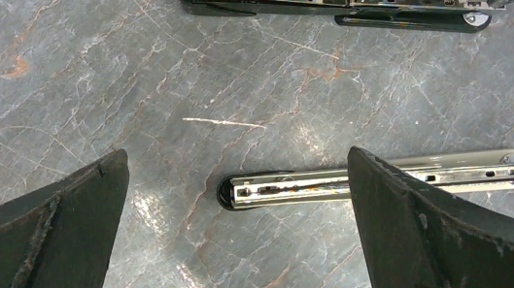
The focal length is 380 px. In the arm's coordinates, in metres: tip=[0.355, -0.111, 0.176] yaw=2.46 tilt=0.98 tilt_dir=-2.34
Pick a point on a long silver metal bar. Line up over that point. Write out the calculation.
Long silver metal bar: pixel (448, 172)
Spot straight below the gripper: (213, 155)
Gap right in the picture ≈ 0.193 m
Gap up in the picture ≈ -0.014 m
Picture right, in the arm's axes = (cos(yaw), sin(yaw)) = (cos(2.46), sin(2.46)) = (-0.777, 0.630)
Picture up, in the arm's axes = (-sin(yaw), cos(yaw)) = (-0.630, -0.777)
Move = gap right × picture right + gap up × picture up = 0.193 × (-0.777, 0.630) + (-0.014) × (-0.630, -0.777) = (-0.141, 0.132) m
Goal = tip + move = (0.355, -0.111) + (-0.141, 0.132) = (0.214, 0.021) m
Length of the move = √((-0.141)² + 0.132²) = 0.193 m
Lined up before moving (within 0.02 m)? 0.193 ≥ 0.02, so no
